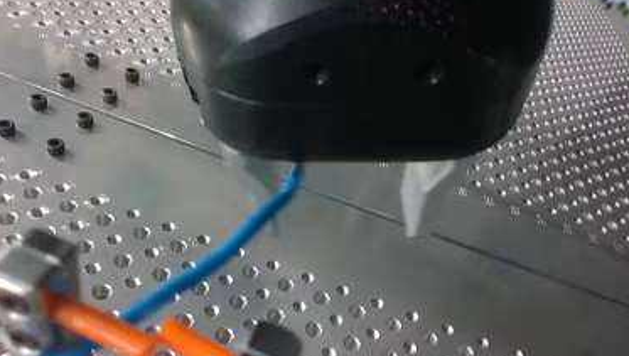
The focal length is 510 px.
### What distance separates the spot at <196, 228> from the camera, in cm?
27.7 cm

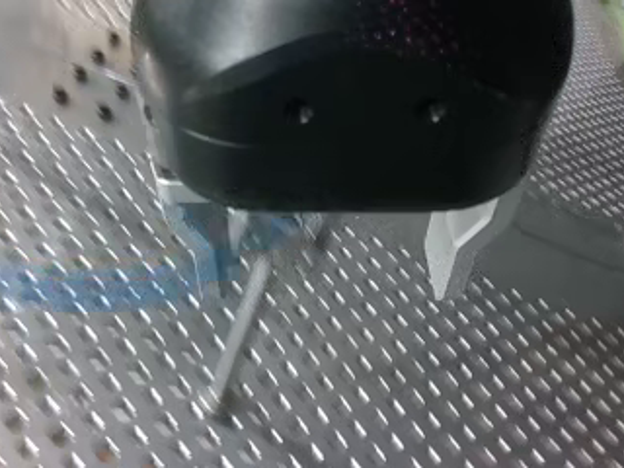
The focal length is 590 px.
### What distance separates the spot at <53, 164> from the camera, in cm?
35.1 cm

